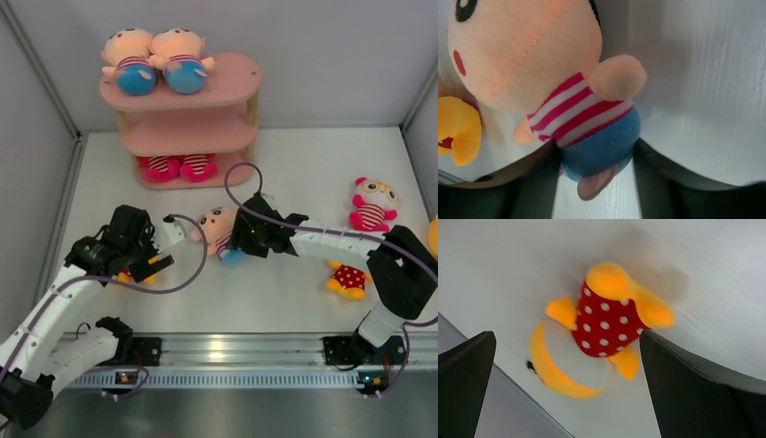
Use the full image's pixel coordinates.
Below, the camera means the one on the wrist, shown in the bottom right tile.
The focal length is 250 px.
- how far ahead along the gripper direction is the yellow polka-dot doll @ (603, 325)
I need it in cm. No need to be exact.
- around 7 centimeters
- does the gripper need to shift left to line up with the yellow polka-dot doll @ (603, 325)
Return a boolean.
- false
